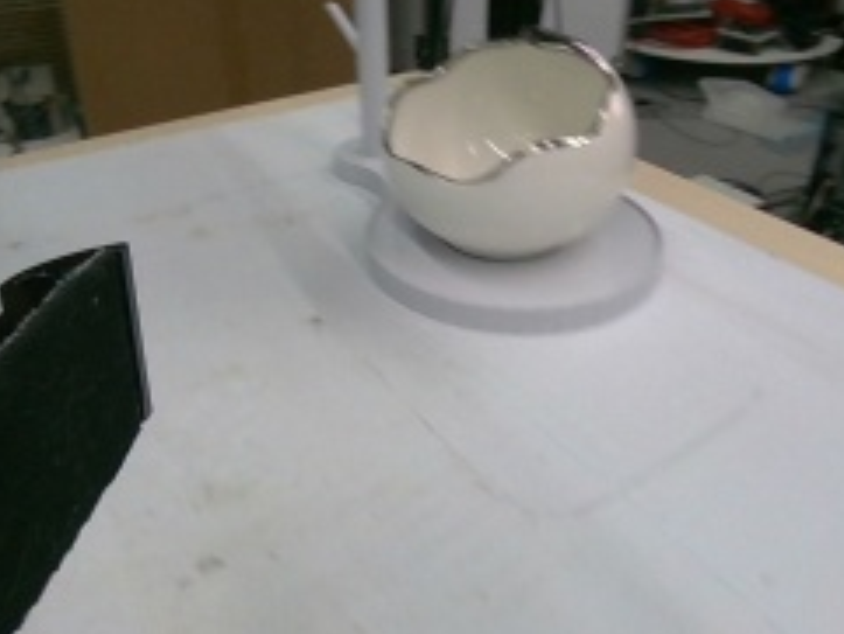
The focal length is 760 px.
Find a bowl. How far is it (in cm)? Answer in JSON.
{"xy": [492, 176], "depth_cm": 35.5}
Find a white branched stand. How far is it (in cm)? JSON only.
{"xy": [565, 288], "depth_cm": 38.2}
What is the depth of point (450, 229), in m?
0.386
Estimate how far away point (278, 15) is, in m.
1.980
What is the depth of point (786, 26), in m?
2.931
